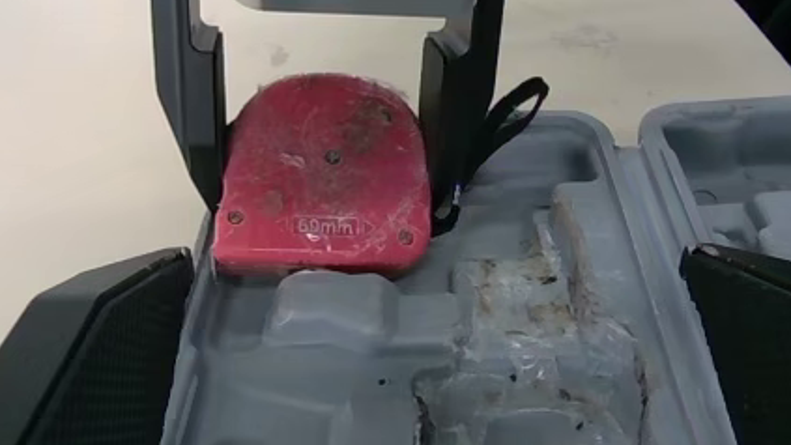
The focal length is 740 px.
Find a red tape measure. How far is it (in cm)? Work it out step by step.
Location: (324, 182)
Edge pixels: (226, 173), (429, 175)
Size in pixels = √((429 − 226)² + (175 − 173)²) = 203 px
Physical size ≈ 5.5 cm
Distance = focal length × physical size / size in pixels = 740 × 5.5 / 203 = 20.0 cm
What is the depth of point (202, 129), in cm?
19.3
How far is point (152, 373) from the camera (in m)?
0.09
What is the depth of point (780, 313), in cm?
7.8
